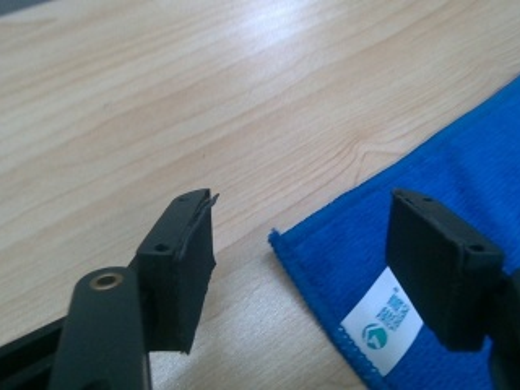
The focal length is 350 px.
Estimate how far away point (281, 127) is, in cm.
16.2
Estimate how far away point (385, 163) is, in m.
0.154
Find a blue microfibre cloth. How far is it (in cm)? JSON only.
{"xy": [511, 166], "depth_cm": 15.4}
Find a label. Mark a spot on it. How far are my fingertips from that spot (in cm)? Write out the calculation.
Where the fingertips would meet: pixel (293, 218), depth ≈ 11.4 cm
Label: pixel (381, 324), depth ≈ 12.1 cm
Ahead = object depth − fingertip depth = 12.1 − 11.4 = 0.7 cm
Right of the fingertips ≈ 3.1 cm
Down from the fingertips ≈ 3.7 cm
Total distance = √(ahead² + right² + down²) = √(0.7² + 3.1² + 3.7²) = 4.9 cm
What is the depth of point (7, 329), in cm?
11.7
